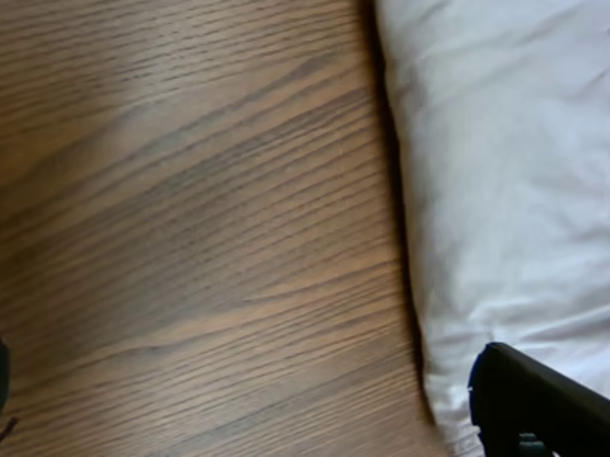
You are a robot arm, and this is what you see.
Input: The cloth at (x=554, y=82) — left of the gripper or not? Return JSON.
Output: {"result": false}
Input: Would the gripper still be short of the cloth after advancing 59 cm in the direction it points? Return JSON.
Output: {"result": false}
